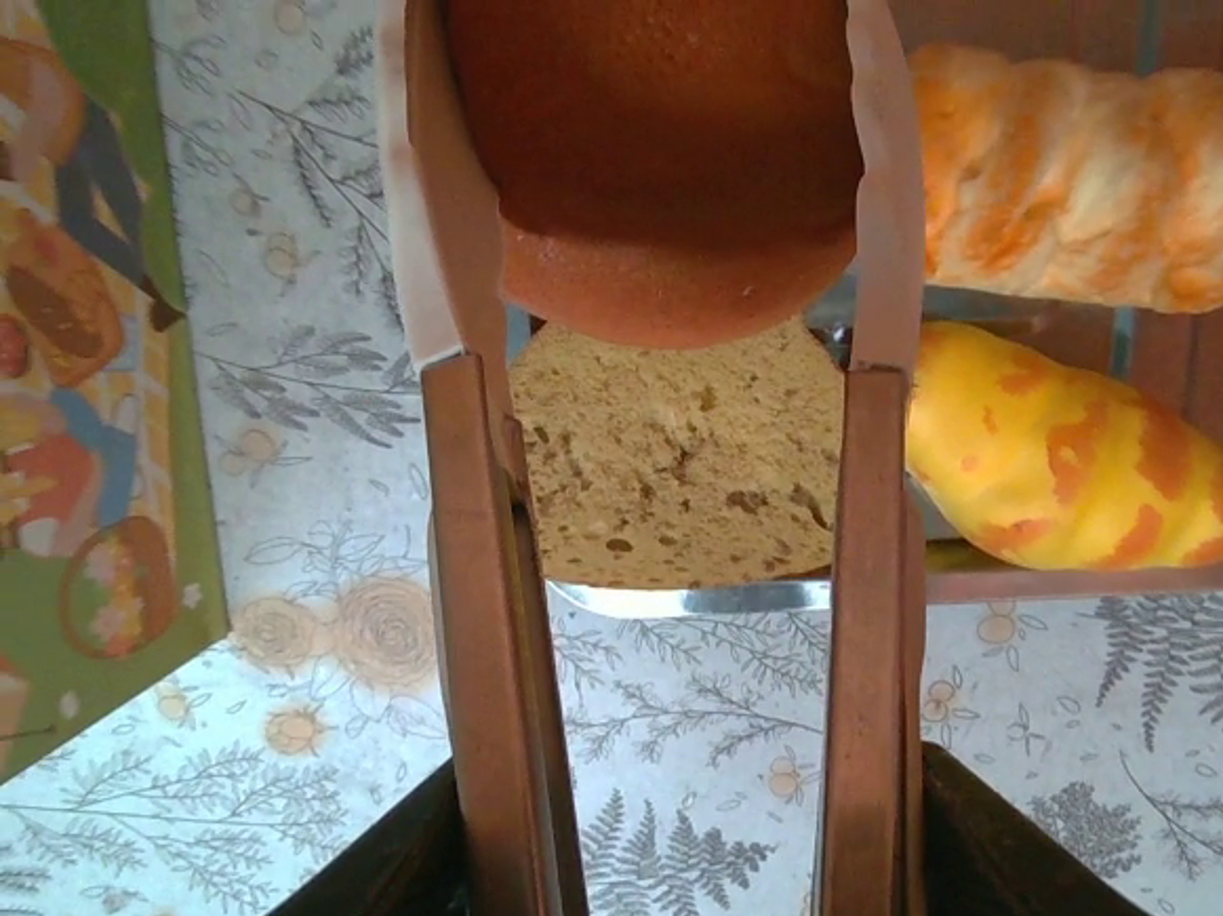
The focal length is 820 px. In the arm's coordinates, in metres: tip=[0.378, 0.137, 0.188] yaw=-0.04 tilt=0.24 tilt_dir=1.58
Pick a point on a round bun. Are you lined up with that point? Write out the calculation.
Round bun: at (674, 171)
Going straight down, the gripper lands at: (694, 502)
Error right in the picture ≈ -0.001 m
Error up in the picture ≈ 0.074 m
Picture right, in the arm's axes = (cos(yaw), sin(yaw)) = (cos(-0.04), sin(-0.04)) = (0.999, -0.040)
Picture up, in the arm's axes = (-sin(yaw), cos(yaw)) = (0.040, 0.999)
Move = error right · picture right + error up · picture up = -0.001 · (0.999, -0.040) + 0.074 · (0.040, 0.999) = (0.002, 0.074) m
New position = tip + move = (0.378, 0.137) + (0.002, 0.074) = (0.380, 0.211) m
Length of the move = √(0.002² + 0.074²) = 0.074 m
Lined up (within 0.02 m)? 0.074 ≥ 0.02, so no
